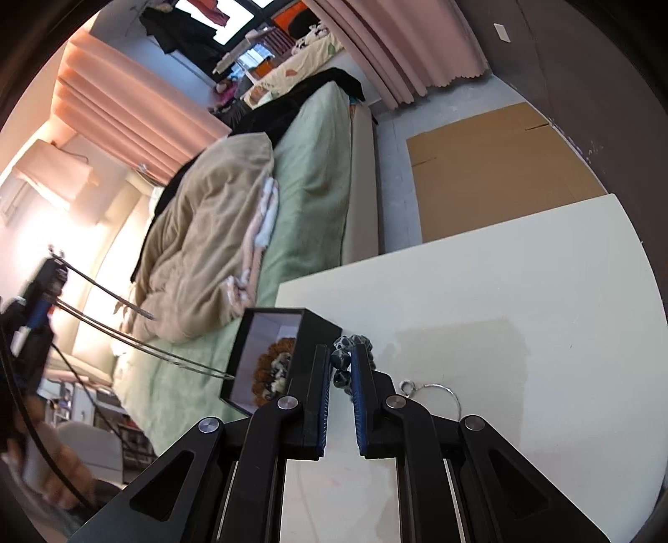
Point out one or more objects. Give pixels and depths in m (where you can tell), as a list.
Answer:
- beige blanket (209, 234): 0.509 m
- black box (311, 330): 0.229 m
- white table (522, 284): 0.169 m
- brown bead bracelet (278, 355)
- thin silver hoop (439, 395)
- dark bead bracelet (342, 368)

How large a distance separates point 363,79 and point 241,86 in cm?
114.2

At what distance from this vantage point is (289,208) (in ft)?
1.618

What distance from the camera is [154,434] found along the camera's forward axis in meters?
0.456

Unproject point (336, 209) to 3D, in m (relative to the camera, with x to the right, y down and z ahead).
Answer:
(-0.004, -0.182, 0.586)

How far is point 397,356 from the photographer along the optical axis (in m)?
0.216

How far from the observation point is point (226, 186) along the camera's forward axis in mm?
557

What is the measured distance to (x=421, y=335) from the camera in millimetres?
211

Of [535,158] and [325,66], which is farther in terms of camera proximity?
[325,66]

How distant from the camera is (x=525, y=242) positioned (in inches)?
7.01

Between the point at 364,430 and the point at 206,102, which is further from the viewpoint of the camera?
the point at 206,102

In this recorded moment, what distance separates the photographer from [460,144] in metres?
0.849

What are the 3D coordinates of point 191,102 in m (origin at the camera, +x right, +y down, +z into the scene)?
(-1.013, -1.281, 1.224)

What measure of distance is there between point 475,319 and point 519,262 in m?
0.064

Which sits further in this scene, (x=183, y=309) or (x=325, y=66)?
(x=325, y=66)

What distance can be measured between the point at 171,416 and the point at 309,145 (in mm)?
743

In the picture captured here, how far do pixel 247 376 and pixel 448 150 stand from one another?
106.0cm

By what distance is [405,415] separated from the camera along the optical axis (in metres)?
0.067
